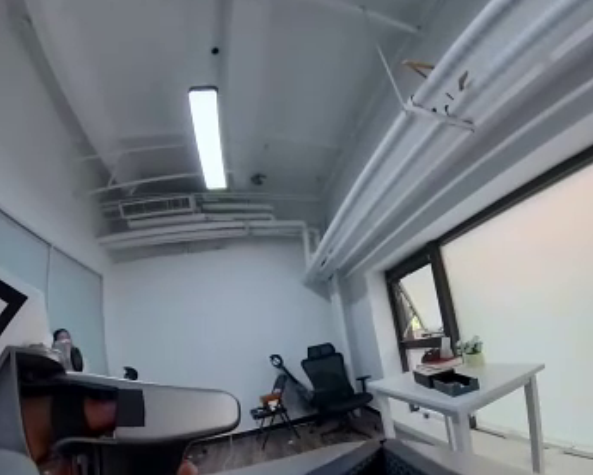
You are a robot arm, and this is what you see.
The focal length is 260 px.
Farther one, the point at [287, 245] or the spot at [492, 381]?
point at [287, 245]
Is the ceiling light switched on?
Yes, it is on.
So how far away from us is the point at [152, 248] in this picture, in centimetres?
382
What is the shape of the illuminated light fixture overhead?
A long, narrow rectangle.
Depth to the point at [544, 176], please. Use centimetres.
108
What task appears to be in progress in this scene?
No specific task is evident.
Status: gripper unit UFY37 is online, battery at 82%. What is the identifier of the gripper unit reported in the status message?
The gripper unit's identifier is UFY37.
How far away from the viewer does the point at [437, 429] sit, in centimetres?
159
